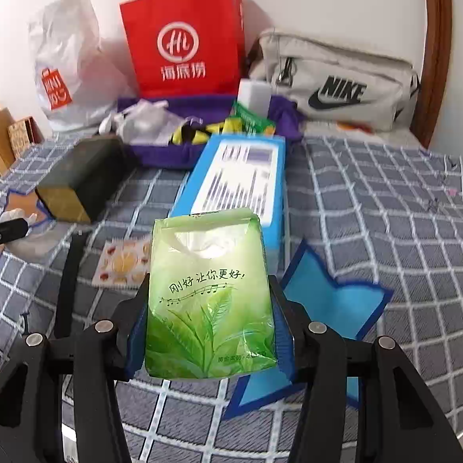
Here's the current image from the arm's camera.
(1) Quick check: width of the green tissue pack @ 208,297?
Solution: 5.0 cm.
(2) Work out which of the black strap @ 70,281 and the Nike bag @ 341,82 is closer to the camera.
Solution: The black strap.
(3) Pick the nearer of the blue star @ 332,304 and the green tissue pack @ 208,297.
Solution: The green tissue pack.
